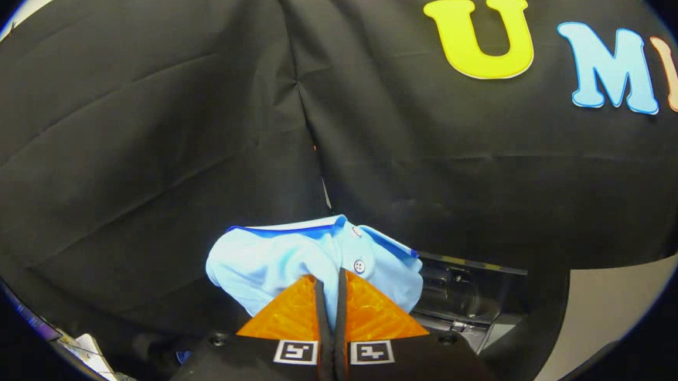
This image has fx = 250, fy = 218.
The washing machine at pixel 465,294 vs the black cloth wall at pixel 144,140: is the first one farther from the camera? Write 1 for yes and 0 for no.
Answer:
0
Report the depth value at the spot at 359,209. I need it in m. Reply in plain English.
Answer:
Looking through the camera, the spot at 359,209 is about 1.006 meters away.
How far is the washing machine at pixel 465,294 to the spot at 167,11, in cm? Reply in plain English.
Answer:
The distance from the washing machine at pixel 465,294 to the spot at 167,11 is 115.1 centimeters.
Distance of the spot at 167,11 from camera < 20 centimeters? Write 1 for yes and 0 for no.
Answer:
0
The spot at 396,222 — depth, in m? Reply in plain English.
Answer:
The spot at 396,222 sits 0.977 meters from the camera.
